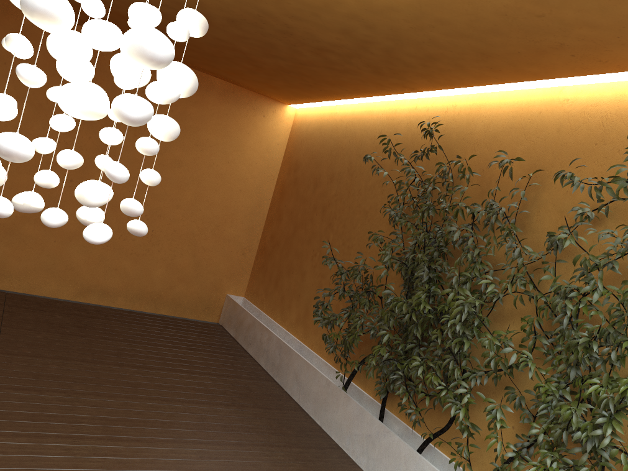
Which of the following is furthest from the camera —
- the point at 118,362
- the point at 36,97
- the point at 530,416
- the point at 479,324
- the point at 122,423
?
the point at 36,97

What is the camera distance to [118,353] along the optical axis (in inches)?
199

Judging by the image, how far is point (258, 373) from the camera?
5.64 m

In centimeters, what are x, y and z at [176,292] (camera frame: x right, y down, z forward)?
(-173, 72, 693)

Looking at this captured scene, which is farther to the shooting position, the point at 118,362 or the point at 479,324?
the point at 118,362

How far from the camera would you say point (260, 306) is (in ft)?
22.5

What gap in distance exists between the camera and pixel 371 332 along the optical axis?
13.1 ft

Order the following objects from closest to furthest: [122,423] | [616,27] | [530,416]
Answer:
[616,27], [530,416], [122,423]

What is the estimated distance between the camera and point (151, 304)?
22.4ft

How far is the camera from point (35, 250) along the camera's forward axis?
20.1 feet

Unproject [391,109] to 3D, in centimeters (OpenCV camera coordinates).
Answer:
(75, -121, 530)

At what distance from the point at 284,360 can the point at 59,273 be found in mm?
2844

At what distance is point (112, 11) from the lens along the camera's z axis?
497cm

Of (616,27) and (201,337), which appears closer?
(616,27)

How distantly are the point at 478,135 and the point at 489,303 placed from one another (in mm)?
1305

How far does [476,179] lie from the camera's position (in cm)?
411

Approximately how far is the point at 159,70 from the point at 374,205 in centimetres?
344

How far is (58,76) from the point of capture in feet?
19.5

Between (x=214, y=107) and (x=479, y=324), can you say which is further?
(x=214, y=107)

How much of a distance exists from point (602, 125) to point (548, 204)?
1.82ft

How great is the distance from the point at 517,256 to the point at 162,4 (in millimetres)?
3265

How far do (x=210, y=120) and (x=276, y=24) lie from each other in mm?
2919

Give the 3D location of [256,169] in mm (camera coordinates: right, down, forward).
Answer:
(-749, -858, 7140)
